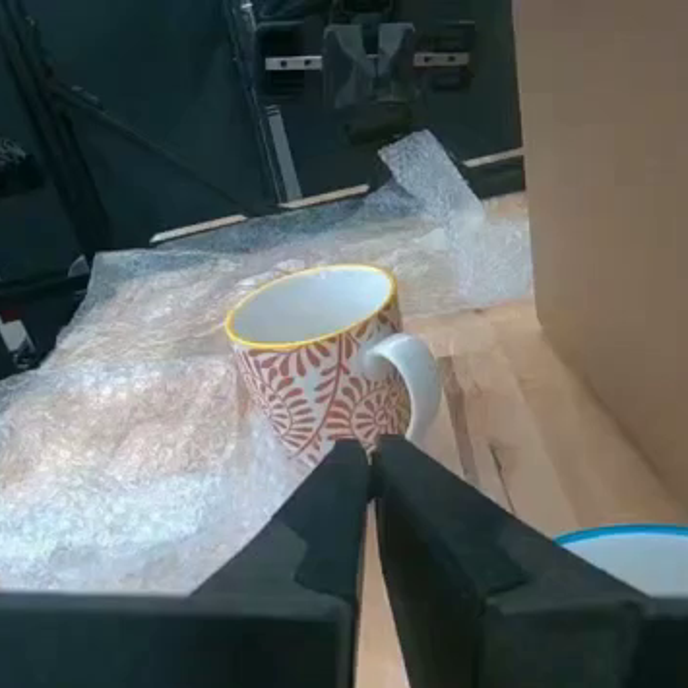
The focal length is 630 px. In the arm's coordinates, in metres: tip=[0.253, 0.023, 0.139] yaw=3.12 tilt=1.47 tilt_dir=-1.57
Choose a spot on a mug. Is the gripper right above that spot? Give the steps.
Mug: pixel (340, 375)
Where the gripper would land: below the picture
Error right in the picture: about -0.013 m
Error up in the picture: about 0.148 m
Picture right, in the arm's axes = (cos(yaw), sin(yaw)) = (cos(3.12), sin(3.12)) = (-1.000, 0.022)
Picture up, in the arm's axes = (-sin(yaw), cos(yaw)) = (-0.022, -1.000)
Move = error right * picture right + error up * picture up = -0.013 * (-1.000, 0.022) + 0.148 * (-0.022, -1.000) = (0.010, -0.148) m
Target = tip + move = (0.253, 0.023) + (0.010, -0.148) = (0.263, -0.125) m
Length of the move = sqrt(0.010^2 + (-0.148)^2) = 0.148 m
Lined up (within 0.02 m)? 0.148 >= 0.02, so no
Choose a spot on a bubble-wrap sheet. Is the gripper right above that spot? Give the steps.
Bubble-wrap sheet: pixel (68, 497)
Where the gripper would land: below the picture
Error right in the picture: about -0.182 m
Error up in the picture: about 0.189 m
Picture right, in the arm's axes = (cos(yaw), sin(yaw)) = (cos(3.12), sin(3.12)) = (-1.000, 0.022)
Picture up, in the arm's axes = (-sin(yaw), cos(yaw)) = (-0.022, -1.000)
Move = error right * picture right + error up * picture up = -0.182 * (-1.000, 0.022) + 0.189 * (-0.022, -1.000) = (0.178, -0.193) m
Target = tip + move = (0.253, 0.023) + (0.178, -0.193) = (0.431, -0.170) m
Length of the move = sqrt(0.178^2 + (-0.193)^2) = 0.263 m
Lined up (within 0.02 m)? 0.263 >= 0.02, so no
